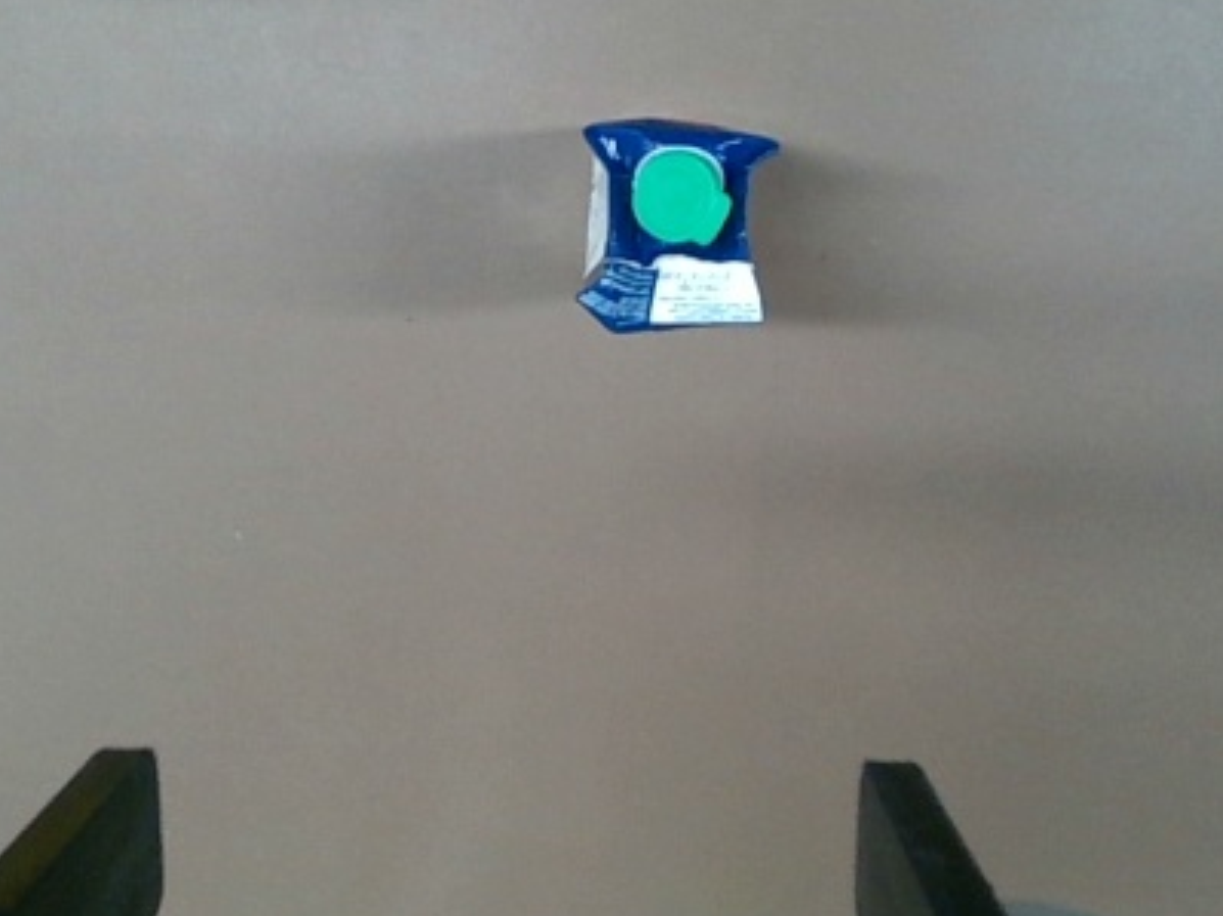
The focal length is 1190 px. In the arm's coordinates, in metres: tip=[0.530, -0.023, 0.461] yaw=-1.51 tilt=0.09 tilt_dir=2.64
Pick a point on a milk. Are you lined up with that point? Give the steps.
Milk: at (675, 228)
Spot straight below the gripper: (608, 352)
Error right in the image ~ 0.031 m
Error up in the image ~ 0.071 m
Image right, in the arm's axes = (cos(yaw), sin(yaw)) = (cos(-1.51), sin(-1.51)) = (0.061, -0.998)
Image up, in the arm's axes = (-sin(yaw), cos(yaw)) = (0.998, 0.061)
Move = error right * image right + error up * image up = 0.031 * (0.061, -0.998) + 0.071 * (0.998, 0.061) = (0.073, -0.027) m
Target = tip + move = (0.530, -0.023) + (0.073, -0.027) = (0.603, -0.050) m
Distance to move = sqrt(0.073**2 + (-0.027)**2) = 0.078 m
Lined up (within 0.02 m)? 0.078 >= 0.02, so no
